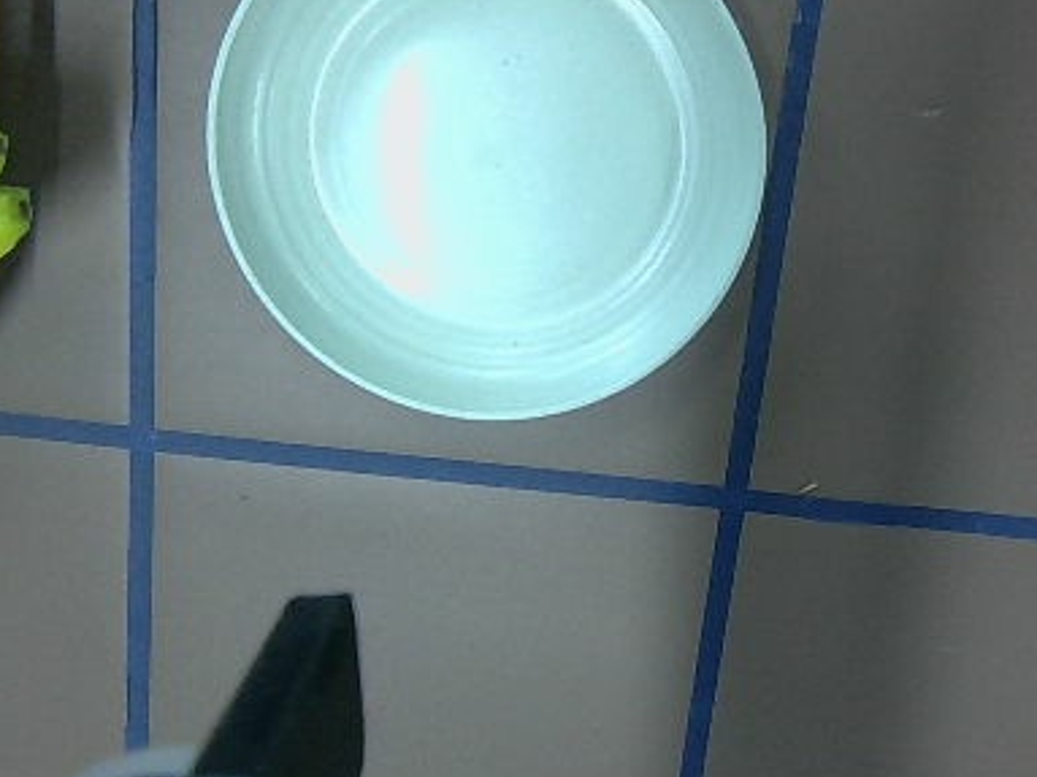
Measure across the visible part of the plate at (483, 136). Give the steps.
Physical span ≈ 19.6 cm
Edge pixels: (209, 103), (761, 182)
Apparent span = √((761 − 209)² + (182 − 103)²) = 558 px
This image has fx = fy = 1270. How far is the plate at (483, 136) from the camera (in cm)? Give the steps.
Distance from the camera = focal length × physical span / apparent span = 1270 × 19.6 / 558 = 44.6 cm
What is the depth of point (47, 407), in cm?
49.7
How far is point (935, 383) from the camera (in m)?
0.501
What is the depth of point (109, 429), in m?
0.500
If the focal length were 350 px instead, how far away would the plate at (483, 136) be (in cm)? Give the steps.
Distance from the camera = focal length × physical span / apparent span = 350 × 19.6 / 558 = 12.3 cm
